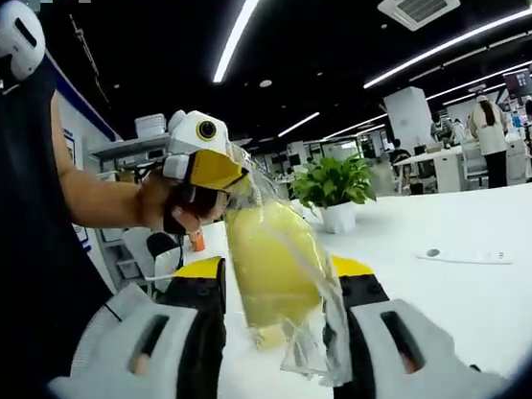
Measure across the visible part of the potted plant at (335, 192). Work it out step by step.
Real size: about 26.3 cm
Endpoints: (316, 206), (370, 170)
Size in the image = sqrt((370 - 316)^2 + (206 - 170)^2) = 65 px
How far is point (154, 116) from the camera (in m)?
2.241
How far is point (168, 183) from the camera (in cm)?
21.7
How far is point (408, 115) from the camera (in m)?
4.205
